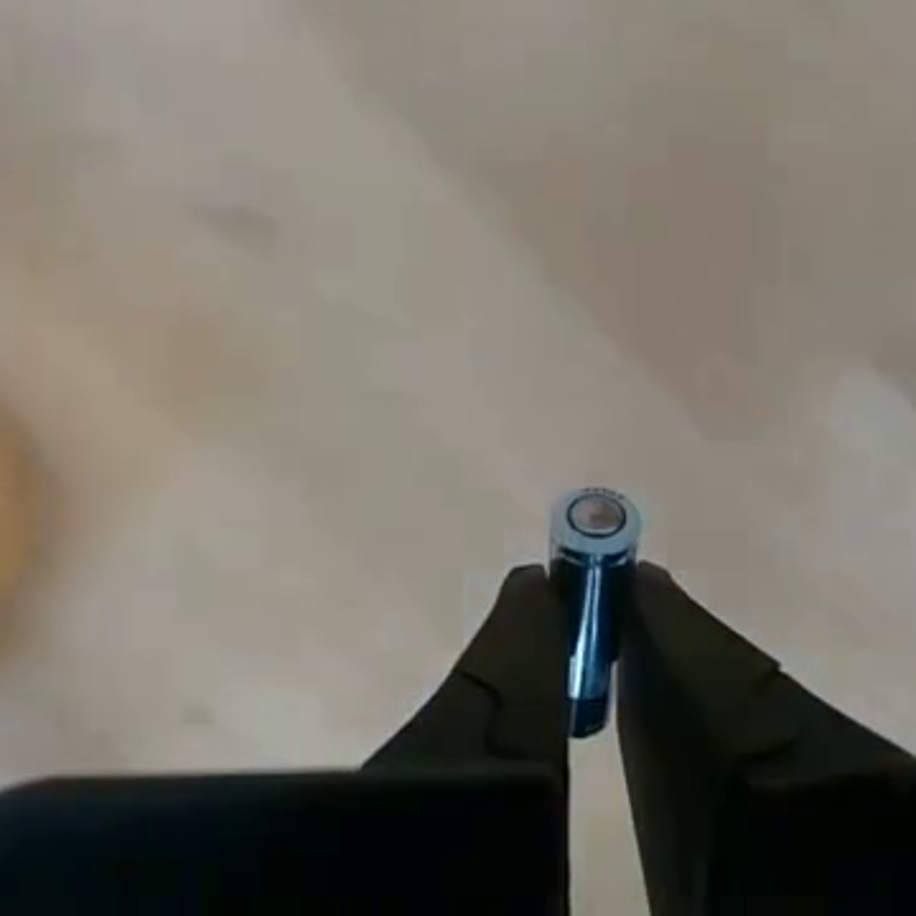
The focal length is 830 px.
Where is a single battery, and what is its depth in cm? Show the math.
Pixel: (589, 591)
Opposite edges: (595, 489), (595, 734)
Apparent size = 734 - 489 = 245 px
Real size ~ 2.8 cm
Distance = focal length * real size / apparent size = 830 * 2.8 / 245 = 9.5 cm
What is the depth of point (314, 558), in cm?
21.0
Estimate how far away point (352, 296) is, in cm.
17.6
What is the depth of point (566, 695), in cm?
7.2
